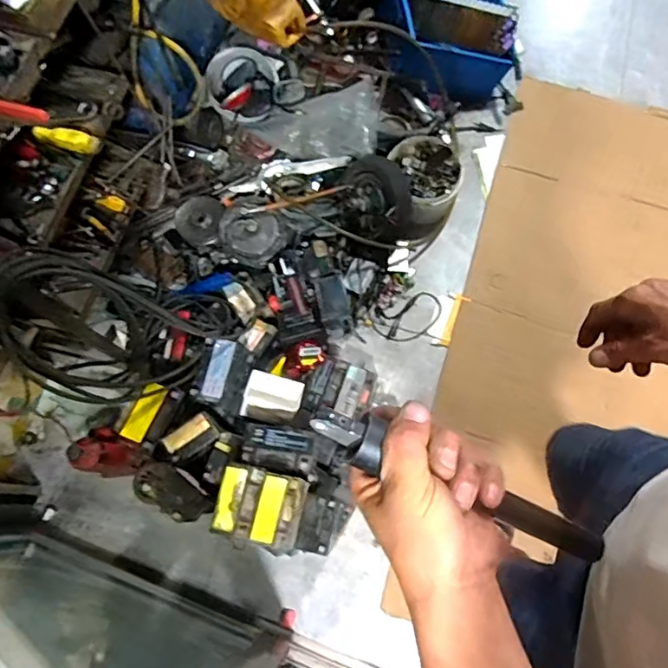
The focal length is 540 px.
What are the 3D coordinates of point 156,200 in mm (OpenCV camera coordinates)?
(-377, -287, 1196)

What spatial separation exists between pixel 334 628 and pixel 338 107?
129.8cm

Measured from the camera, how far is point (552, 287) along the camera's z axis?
1.480 metres

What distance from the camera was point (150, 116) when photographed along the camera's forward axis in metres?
1.294

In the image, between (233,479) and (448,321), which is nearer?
(233,479)

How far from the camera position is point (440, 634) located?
315mm

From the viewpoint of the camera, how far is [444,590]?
1.050 feet

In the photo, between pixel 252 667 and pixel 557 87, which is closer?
pixel 252 667

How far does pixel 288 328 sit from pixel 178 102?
0.619 meters

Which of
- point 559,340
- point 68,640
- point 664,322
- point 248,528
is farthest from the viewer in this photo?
point 559,340

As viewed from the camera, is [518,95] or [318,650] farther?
[518,95]

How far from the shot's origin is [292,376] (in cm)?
132.5

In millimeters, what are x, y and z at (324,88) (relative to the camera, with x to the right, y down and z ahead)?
(-24, -753, 1664)

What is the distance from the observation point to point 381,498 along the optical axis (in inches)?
13.41

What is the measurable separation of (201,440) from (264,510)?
256mm

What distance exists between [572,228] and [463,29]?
651 millimetres

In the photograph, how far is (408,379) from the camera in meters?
1.413

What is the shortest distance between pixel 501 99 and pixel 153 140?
1033 millimetres

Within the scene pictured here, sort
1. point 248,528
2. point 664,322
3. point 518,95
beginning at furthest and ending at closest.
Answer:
point 518,95 → point 248,528 → point 664,322

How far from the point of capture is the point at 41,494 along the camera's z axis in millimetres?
1399

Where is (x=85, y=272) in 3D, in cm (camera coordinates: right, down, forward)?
(-41.3, -10.4, 94.5)

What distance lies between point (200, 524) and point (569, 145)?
1494 mm

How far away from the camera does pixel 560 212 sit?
1542mm
